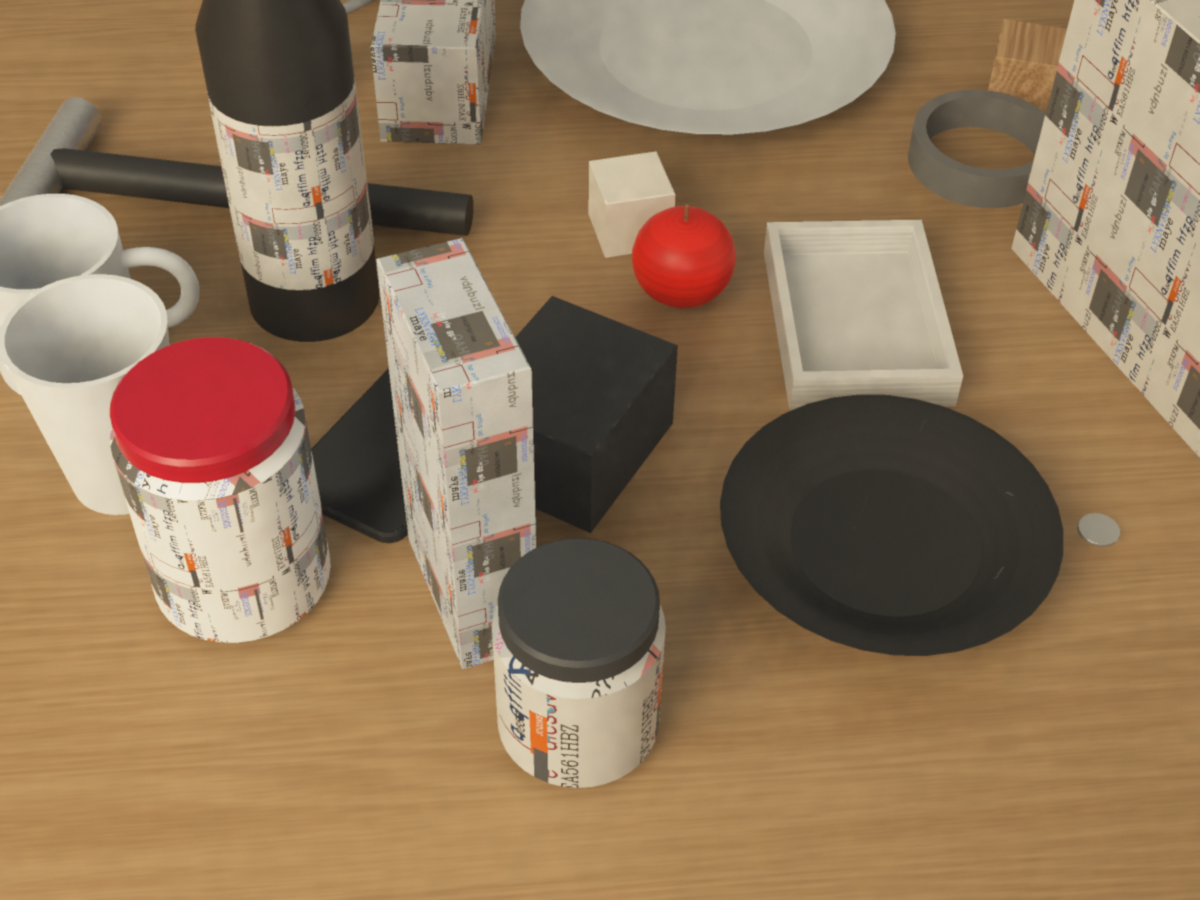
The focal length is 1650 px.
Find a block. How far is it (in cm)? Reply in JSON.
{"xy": [626, 198], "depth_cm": 96.8}
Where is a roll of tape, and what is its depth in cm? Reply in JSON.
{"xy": [961, 175], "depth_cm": 102.0}
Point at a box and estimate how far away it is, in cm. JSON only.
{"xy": [459, 434], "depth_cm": 67.4}
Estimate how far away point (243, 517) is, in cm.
73.2
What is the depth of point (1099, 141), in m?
0.893
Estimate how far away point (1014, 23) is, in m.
1.090
